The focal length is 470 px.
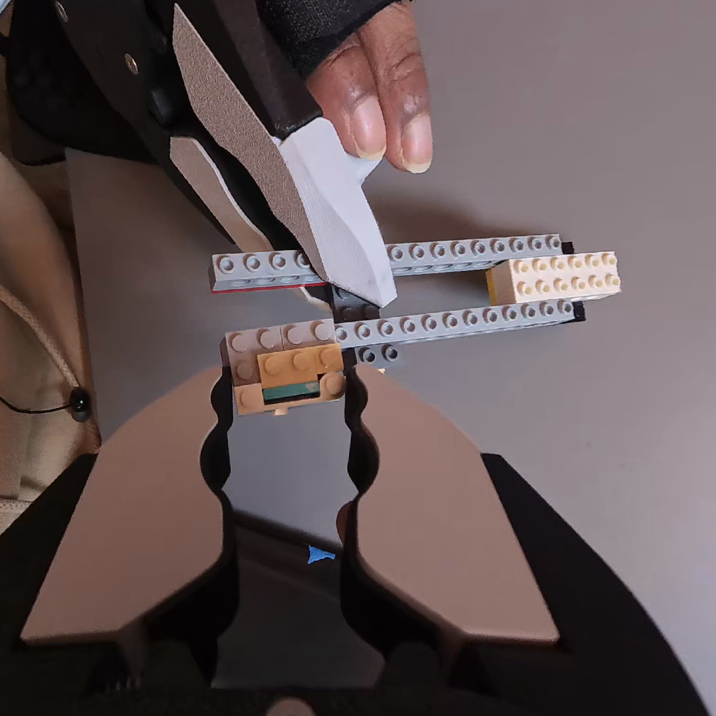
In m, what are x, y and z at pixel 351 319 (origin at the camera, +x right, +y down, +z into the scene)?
(-0.004, -0.012, 0.161)

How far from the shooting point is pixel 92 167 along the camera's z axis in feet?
0.884

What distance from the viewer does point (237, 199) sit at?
16.0cm

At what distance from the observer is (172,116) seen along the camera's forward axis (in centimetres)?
16.0

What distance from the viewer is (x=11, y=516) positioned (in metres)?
0.213

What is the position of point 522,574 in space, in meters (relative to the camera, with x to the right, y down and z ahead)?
(0.024, 0.033, 0.072)

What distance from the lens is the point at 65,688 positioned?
48 millimetres

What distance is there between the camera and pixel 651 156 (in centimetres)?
21.2

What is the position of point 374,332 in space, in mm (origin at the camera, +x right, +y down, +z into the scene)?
(3, -7, 154)

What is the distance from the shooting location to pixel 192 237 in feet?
0.834

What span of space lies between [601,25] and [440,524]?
0.741 feet

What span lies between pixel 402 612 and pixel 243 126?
0.397 feet

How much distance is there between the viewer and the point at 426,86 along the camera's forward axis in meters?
0.143

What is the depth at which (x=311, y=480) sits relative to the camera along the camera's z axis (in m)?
0.235
